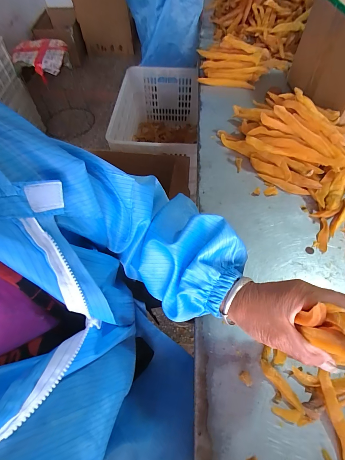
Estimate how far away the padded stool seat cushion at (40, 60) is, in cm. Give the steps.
Edges: (11, 58), (64, 58)
Actual span ~ 29.9 cm
Span in the image = 64 - 11 = 53 px
Focal length ~ 260 px
Distance = focal length * actual span / span in the image = 260 * 29.9 / 53 = 146.7 cm
